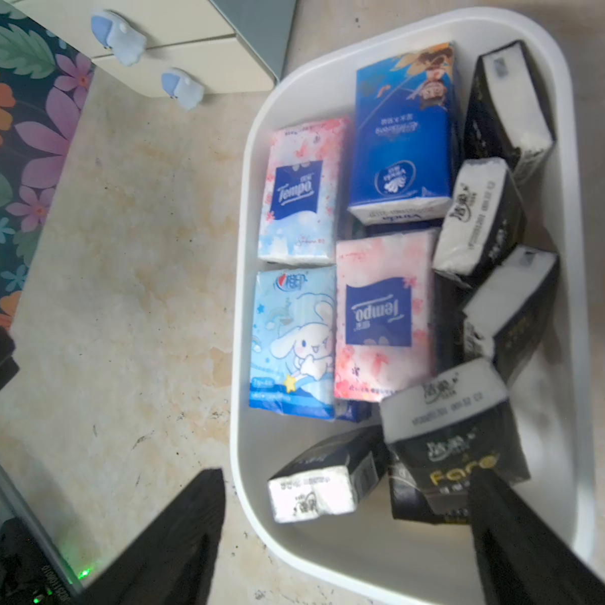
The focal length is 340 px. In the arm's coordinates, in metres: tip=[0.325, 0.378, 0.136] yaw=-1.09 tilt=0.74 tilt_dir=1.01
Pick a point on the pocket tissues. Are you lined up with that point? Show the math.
Pocket tissues: pixel (384, 313)
Going straight down, the gripper lands at: (416, 419)
Error right in the picture: about 0.000 m
Error up in the picture: about 0.053 m
Picture right, in the arm's axes = (cos(yaw), sin(yaw)) = (cos(-1.09), sin(-1.09)) = (0.462, -0.887)
Picture up, in the arm's axes = (-sin(yaw), cos(yaw)) = (0.887, 0.462)
Move = error right * picture right + error up * picture up = 0.000 * (0.462, -0.887) + 0.053 * (0.887, 0.462) = (0.047, 0.024) m
Target = tip + move = (0.325, 0.378) + (0.047, 0.024) = (0.372, 0.402) m
Distance to move = sqrt(0.047^2 + 0.024^2) = 0.053 m
Lined up (within 0.02 m)? 0.053 >= 0.02, so no
